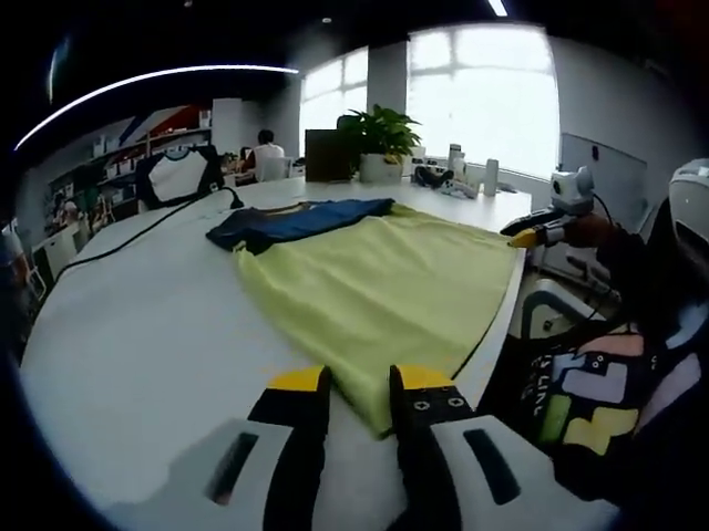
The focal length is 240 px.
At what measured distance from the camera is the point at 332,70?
2864 millimetres

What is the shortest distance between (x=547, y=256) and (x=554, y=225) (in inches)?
85.47

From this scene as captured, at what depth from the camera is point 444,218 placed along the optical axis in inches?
17.75

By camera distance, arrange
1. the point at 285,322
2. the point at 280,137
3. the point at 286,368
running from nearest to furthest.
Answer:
the point at 286,368 < the point at 285,322 < the point at 280,137

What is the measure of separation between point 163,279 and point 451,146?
48.01 inches

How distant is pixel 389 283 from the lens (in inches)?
8.25

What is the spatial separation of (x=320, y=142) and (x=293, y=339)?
1021 millimetres

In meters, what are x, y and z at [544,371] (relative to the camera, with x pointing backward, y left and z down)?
(-0.151, -0.171, 0.102)

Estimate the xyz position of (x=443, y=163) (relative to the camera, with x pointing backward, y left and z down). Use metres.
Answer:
(-2.291, -0.889, -1.097)

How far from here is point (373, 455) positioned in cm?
7.7

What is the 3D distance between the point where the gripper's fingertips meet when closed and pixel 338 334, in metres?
0.026

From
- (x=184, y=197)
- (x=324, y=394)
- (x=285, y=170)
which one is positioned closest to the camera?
(x=324, y=394)

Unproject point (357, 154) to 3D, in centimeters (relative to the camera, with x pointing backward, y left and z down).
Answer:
(-95.9, 2.5, -48.3)

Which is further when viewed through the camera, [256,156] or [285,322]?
[256,156]

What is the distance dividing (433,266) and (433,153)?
258.8 cm

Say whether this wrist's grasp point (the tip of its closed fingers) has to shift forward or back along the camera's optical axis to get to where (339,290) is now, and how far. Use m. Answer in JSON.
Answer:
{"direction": "forward", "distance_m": 0.071}

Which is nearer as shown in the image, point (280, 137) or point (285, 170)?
point (285, 170)

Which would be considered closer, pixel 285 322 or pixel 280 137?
pixel 285 322

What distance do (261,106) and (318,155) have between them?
5123mm

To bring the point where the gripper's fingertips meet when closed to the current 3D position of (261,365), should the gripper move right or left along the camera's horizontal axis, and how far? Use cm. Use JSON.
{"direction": "left", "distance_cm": 5.9}

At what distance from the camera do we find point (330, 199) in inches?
22.88

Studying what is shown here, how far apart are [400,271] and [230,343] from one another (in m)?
0.168

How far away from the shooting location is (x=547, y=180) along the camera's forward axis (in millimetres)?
1582

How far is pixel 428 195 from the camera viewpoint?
0.729 metres

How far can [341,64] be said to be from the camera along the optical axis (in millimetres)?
2718

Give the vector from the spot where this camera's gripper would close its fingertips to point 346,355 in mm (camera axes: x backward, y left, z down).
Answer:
(-7, 7, 5)

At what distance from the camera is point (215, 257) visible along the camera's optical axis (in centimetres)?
25.8
